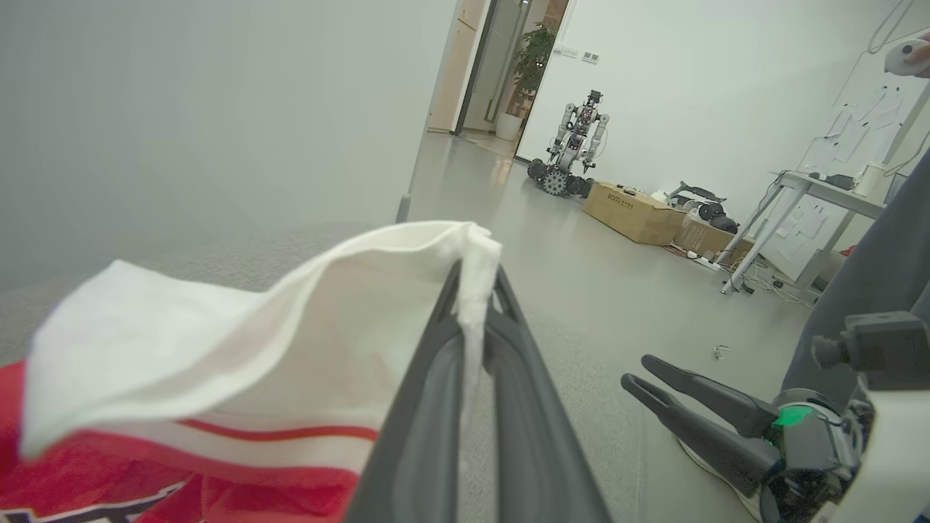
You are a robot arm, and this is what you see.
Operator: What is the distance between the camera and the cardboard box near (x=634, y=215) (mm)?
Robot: 2288 millimeters
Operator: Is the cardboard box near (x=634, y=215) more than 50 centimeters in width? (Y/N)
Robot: N
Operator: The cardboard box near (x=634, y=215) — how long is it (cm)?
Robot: 62.0 centimeters
